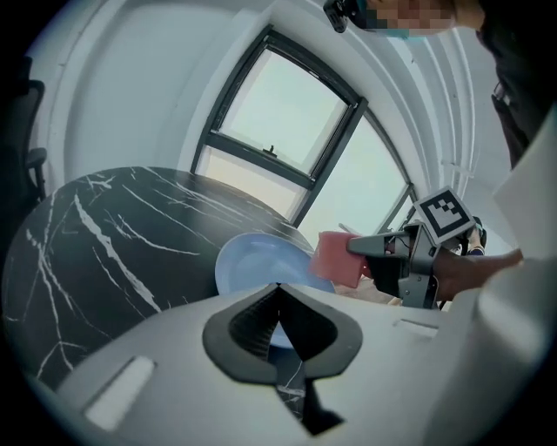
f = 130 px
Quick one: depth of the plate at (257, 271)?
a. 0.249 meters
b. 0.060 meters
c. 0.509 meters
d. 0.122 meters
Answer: a
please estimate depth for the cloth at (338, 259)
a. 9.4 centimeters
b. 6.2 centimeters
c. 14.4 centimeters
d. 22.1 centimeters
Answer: d
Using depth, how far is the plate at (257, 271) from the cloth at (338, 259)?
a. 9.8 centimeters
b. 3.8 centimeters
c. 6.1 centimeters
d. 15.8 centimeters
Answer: d
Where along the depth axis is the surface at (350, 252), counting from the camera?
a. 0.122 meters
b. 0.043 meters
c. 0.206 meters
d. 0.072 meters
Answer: c
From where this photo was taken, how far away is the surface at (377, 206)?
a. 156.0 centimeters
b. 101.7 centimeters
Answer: a
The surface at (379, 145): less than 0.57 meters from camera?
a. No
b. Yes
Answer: a
